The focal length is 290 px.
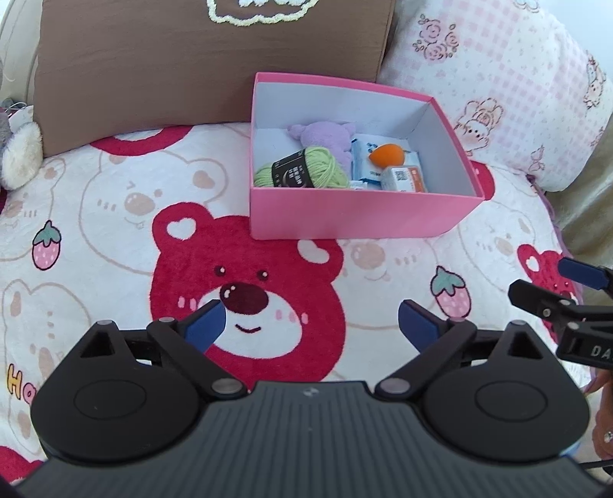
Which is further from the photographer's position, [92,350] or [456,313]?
[456,313]

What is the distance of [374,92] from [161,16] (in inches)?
13.45

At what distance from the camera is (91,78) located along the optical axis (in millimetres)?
292

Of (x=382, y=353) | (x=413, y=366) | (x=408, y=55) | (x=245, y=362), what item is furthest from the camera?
(x=408, y=55)

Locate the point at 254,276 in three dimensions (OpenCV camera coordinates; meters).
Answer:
(-0.063, 0.047, 0.326)

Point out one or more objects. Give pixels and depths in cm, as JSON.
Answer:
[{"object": "orange teardrop sponge", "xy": [387, 153], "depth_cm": 39.3}, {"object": "bear-print blanket", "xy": [115, 215], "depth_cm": 32.7}, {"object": "green yarn ball", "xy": [307, 174], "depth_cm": 29.3}, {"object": "purple plush", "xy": [326, 138], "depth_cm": 39.9}, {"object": "small orange-and-white carton", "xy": [404, 179], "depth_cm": 38.2}, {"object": "pink box", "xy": [356, 215], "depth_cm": 31.7}]

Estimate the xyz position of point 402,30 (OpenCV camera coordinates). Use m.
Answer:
(0.150, -0.333, 0.355)

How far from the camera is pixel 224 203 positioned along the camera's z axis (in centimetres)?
36.5

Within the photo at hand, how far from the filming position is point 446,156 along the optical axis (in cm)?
38.3

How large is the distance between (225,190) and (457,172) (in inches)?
12.82

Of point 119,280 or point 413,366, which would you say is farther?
point 119,280

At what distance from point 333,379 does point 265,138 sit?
354mm

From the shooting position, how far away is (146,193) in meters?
0.352

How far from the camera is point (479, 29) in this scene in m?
0.300

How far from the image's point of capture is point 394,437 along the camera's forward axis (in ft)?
0.143

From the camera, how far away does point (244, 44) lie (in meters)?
0.319

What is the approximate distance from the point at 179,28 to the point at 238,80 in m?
0.124

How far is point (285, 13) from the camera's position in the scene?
0.293m
